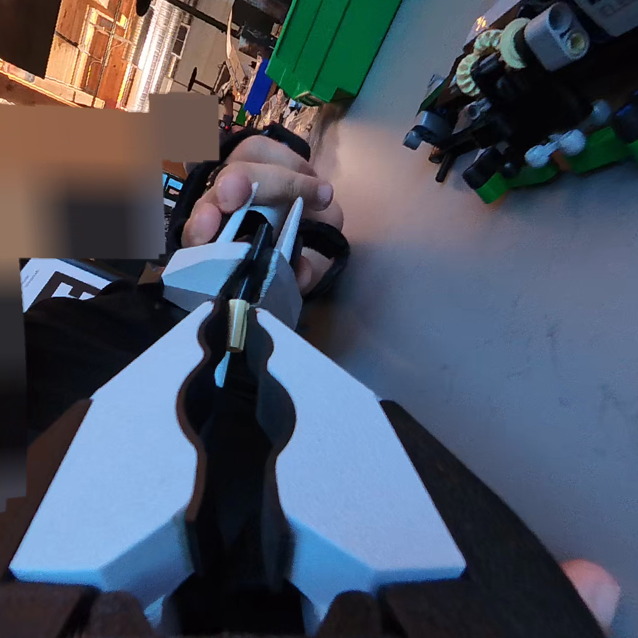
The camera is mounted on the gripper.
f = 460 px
camera to point column 223, row 609 longer than camera to the truck model at column 620, row 7? Yes or no?

Yes

If you measured straight from the tan bush at column 236, row 325 to point column 435, row 342 with a ruler, what would you get? Measure in centimetres. Roughly is fine. Write numbers in words.

Ten centimetres

Give me the direct distance from the truck model at column 620, row 7 to point column 244, row 507. Measure in centimetres. Roughly is fine. Write numbers in words.

Twenty-five centimetres

In terms of distance to the camera, which is greater: point column 244, row 507 or point column 435, row 342?

Point column 244, row 507

Please report the distance between the lens and point column 626, row 137. Measure in centimetres. Roughly is fine. Write numbers in words.

Fourteen centimetres

